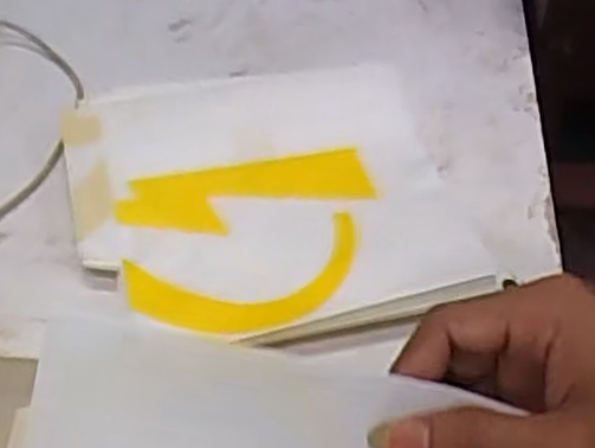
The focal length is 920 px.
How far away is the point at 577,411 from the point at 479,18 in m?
0.421

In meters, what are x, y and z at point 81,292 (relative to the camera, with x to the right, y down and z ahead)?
(-0.108, 0.034, 0.471)

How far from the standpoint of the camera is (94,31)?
2.041 feet

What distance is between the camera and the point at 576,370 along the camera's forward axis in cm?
30.1

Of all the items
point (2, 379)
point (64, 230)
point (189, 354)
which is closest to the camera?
point (189, 354)

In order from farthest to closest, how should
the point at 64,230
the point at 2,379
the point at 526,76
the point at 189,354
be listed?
the point at 526,76 > the point at 64,230 > the point at 2,379 > the point at 189,354

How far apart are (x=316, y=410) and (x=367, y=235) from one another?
15.8 centimetres

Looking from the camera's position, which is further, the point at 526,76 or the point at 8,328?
the point at 526,76

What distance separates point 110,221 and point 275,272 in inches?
3.61

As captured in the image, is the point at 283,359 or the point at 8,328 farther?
the point at 8,328

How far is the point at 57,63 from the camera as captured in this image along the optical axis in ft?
1.970

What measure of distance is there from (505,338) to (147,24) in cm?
40.7

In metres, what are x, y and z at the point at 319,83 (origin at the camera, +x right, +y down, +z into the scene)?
(0.014, -0.085, 0.549)

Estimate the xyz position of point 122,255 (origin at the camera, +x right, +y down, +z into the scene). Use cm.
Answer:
(-8.6, 1.5, 46.2)

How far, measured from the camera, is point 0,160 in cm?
53.5

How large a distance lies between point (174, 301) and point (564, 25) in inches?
13.61

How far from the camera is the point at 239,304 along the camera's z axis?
0.441 meters

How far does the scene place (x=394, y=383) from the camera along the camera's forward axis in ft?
1.038

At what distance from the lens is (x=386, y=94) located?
555 millimetres

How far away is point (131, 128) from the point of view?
0.516 m

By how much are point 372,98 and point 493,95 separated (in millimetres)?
91

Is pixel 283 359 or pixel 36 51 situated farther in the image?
pixel 36 51

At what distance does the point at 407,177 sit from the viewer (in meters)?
0.508
